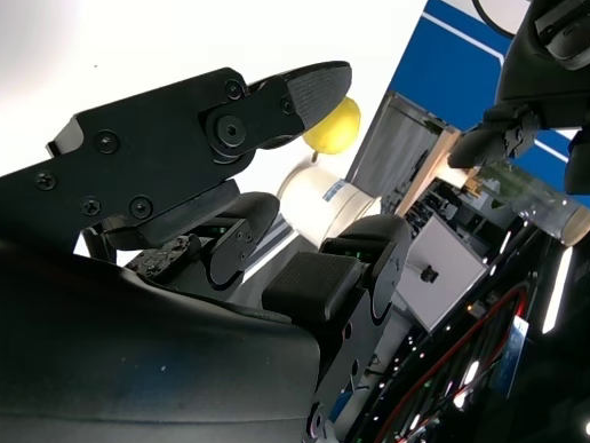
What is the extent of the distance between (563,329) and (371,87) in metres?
4.58

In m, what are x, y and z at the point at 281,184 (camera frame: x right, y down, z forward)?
(-0.016, -0.047, 0.578)

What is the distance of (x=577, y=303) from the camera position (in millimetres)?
4329

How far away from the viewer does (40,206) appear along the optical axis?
0.217ft

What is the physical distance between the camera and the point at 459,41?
3.622 feet

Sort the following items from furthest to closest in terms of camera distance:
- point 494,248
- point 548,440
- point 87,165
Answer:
point 494,248, point 548,440, point 87,165

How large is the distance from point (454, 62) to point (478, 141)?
3.191ft

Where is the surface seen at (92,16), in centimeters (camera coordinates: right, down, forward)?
(-9.4, -9.5, 21.2)

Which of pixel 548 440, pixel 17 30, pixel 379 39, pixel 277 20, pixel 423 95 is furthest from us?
pixel 548 440

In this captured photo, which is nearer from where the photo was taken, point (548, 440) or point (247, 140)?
point (247, 140)

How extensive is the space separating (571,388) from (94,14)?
4.53 meters

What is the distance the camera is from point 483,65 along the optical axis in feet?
3.58

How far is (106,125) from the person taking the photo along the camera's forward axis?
71 mm

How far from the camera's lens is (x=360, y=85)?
0.61 m

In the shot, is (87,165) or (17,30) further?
(17,30)

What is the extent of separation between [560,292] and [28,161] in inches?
210.75

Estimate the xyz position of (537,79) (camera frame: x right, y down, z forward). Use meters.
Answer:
(0.156, -0.091, 0.278)

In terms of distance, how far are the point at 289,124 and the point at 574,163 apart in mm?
230

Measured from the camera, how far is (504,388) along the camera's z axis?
4347mm

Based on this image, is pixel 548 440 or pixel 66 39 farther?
pixel 548 440

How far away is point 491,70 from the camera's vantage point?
1081mm

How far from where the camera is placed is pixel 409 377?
5735 mm

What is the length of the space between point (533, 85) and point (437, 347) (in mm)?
5893
